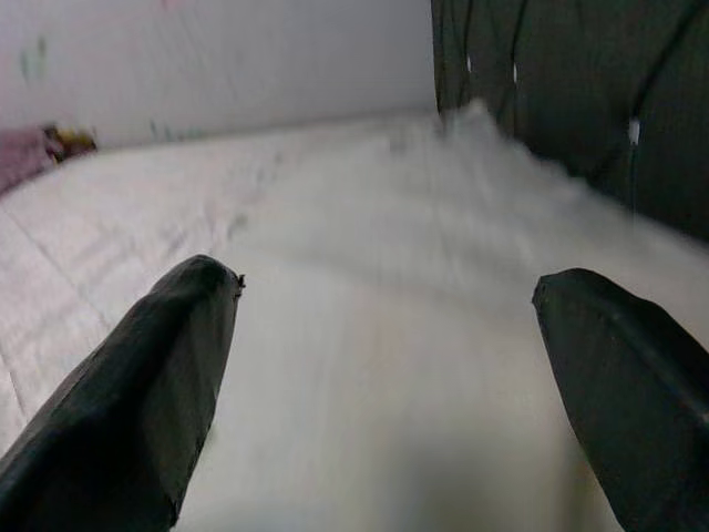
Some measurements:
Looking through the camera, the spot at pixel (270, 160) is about one thousand twenty-five millimetres away.
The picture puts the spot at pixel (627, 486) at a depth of seventy-two millimetres.
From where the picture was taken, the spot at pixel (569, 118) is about four hundred nineteen millimetres away.
